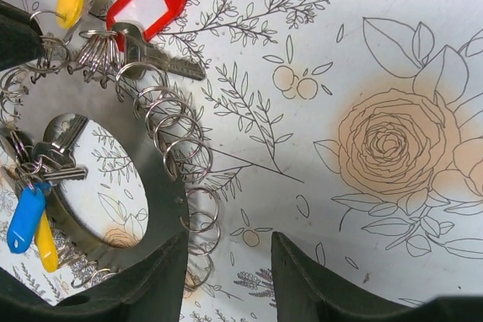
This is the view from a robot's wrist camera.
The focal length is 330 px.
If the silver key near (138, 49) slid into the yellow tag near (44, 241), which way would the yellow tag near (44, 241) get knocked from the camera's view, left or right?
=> Left
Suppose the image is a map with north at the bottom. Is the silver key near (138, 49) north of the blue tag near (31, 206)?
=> No
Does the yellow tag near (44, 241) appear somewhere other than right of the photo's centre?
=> Yes
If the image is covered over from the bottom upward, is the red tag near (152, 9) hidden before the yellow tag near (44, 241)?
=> No
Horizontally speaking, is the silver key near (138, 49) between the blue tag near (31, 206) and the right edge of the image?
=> Yes
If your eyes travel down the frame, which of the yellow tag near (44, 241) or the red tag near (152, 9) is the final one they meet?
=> The yellow tag
